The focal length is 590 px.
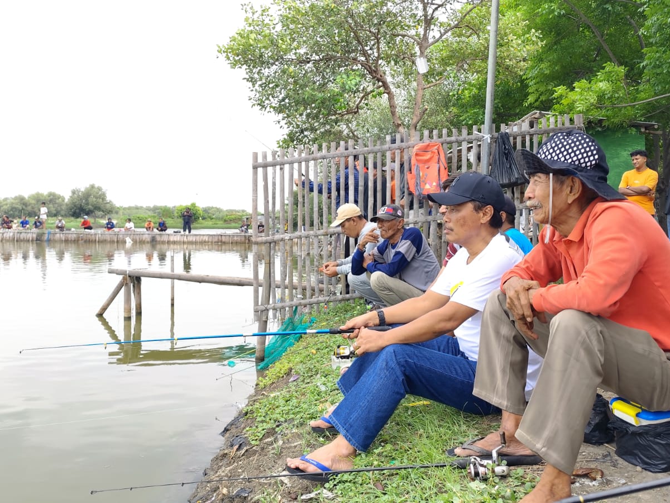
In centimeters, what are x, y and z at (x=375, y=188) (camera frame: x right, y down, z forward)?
(51, -80, 761)

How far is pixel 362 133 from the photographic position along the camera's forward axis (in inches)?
919

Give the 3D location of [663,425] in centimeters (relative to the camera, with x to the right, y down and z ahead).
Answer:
(130, 69, 246)

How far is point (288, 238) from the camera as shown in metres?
7.31

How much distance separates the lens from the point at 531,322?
8.25 feet

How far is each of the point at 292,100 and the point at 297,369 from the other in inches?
371

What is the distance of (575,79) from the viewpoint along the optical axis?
46.7 feet

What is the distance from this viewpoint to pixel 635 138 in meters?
12.2

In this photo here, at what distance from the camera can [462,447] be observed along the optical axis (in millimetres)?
2933

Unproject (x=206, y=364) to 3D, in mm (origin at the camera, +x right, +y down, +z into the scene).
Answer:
(-1857, 1630, 8439)

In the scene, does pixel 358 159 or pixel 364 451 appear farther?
pixel 358 159

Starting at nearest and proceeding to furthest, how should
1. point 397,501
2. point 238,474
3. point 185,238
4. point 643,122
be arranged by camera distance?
1. point 397,501
2. point 238,474
3. point 643,122
4. point 185,238

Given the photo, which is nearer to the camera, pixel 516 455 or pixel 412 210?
pixel 516 455

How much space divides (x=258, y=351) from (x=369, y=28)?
887cm

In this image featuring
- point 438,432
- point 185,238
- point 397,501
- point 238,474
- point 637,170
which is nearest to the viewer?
point 397,501

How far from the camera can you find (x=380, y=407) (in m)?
2.94

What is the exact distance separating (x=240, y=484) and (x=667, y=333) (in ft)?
8.21

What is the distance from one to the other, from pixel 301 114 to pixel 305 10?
2332 millimetres

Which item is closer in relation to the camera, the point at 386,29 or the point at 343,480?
the point at 343,480

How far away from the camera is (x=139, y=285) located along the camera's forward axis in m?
11.7

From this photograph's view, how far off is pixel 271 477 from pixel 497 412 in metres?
1.35

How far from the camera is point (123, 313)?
12098 millimetres

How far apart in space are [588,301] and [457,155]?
6.22 m
